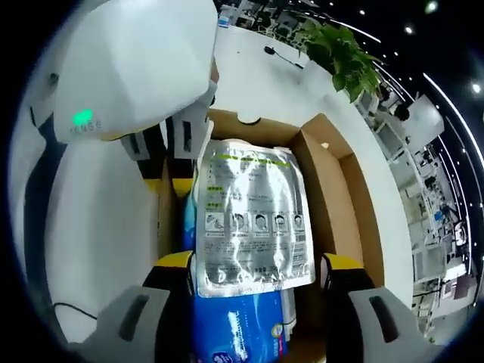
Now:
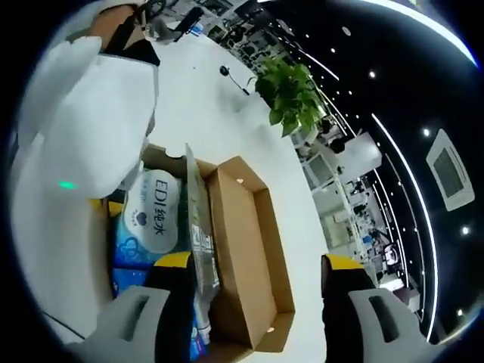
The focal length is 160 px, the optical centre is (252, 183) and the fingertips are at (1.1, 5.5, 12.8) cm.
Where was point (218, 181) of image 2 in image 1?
[306, 143]
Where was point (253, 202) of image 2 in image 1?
[341, 169]
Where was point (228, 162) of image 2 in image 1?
[311, 122]
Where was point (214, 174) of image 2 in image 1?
[298, 137]
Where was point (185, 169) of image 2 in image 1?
[264, 137]
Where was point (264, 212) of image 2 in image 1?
[353, 180]
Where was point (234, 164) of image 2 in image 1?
[317, 124]
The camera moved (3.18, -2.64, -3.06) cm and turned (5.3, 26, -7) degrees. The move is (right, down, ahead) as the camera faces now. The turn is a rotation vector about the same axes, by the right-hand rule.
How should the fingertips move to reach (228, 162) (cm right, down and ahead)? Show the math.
Match in image 1: (311, 122)
Lens distortion: too large to triangulate
Depth by eye ≈ 25.2 cm
Right of the camera = (x − centre x) × depth / focal length = (228 − 252) × 25.2 / 160 = -3.8 cm
Down from the camera = (y − centre y) × depth / focal length = (162 − 183) × 25.2 / 160 = -3.3 cm
Offset = (right, down, depth) − fingertips = (-3.8, -3.3, 25.2) − (1.1, 5.5, 12.8) = (-4.9, -8.8, 12.4) cm
Between the fingers? no
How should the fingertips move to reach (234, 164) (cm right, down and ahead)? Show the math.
Match in image 1: (317, 124)
Lens distortion: too large to triangulate
Depth by eye ≈ 26.1 cm
Right of the camera = (x − centre x) × depth / focal length = (234 − 252) × 26.1 / 160 = -2.9 cm
Down from the camera = (y − centre y) × depth / focal length = (164 − 183) × 26.1 / 160 = -3.1 cm
Offset = (right, down, depth) − fingertips = (-2.9, -3.1, 26.1) − (1.1, 5.5, 12.8) = (-4.0, -8.6, 13.3) cm
Between the fingers? no
